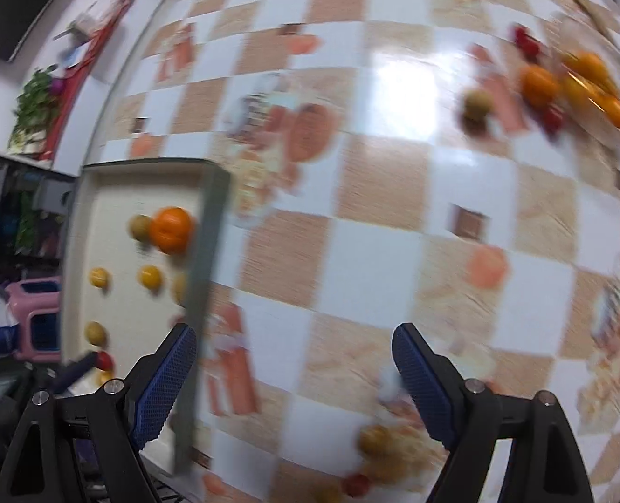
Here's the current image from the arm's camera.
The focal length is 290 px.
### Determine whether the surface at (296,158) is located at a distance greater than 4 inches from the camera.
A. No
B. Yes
B.

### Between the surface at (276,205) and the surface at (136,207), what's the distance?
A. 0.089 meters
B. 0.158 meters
B.

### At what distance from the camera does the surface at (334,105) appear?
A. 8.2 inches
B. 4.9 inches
A.

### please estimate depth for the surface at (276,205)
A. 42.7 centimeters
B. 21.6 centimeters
B.

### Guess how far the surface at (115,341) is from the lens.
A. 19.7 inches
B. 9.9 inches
B.

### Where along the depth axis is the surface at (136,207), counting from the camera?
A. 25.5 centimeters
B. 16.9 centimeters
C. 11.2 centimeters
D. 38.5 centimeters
A.

